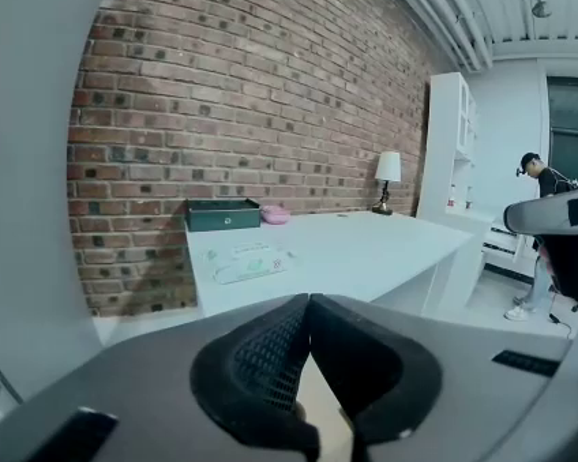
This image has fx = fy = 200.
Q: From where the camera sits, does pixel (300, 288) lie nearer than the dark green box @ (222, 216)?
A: yes
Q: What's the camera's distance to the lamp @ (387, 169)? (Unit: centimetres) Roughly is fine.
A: 116 centimetres.
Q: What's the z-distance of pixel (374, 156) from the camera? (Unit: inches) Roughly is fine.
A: The camera is 49 inches from pixel (374, 156).
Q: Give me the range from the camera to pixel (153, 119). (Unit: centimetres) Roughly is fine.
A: I'd estimate 60 centimetres.
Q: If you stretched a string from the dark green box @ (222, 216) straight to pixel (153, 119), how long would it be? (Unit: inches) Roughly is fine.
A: Approximately 17 inches.
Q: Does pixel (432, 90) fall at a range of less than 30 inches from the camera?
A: no
